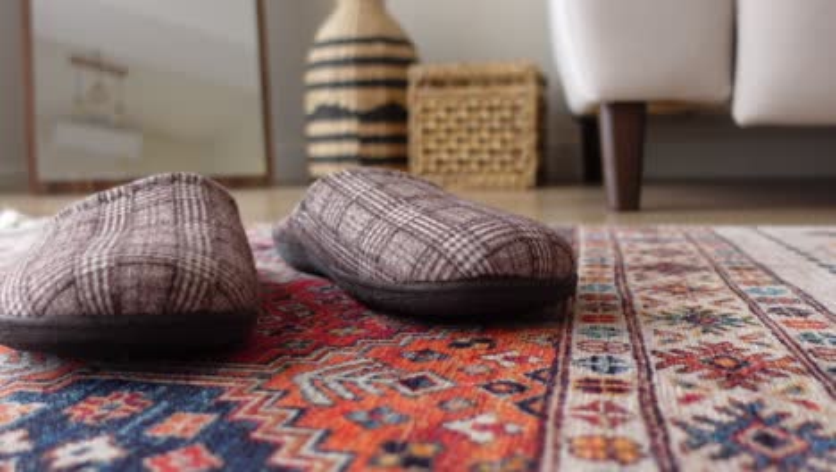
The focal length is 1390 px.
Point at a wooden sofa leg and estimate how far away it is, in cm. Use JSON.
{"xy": [622, 152], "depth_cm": 183.9}
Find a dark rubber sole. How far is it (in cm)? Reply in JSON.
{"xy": [440, 292], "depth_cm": 103.6}
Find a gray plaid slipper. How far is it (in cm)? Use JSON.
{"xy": [424, 249], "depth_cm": 105.2}
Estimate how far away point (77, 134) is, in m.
2.573
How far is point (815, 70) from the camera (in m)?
1.738
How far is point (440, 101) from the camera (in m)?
2.535
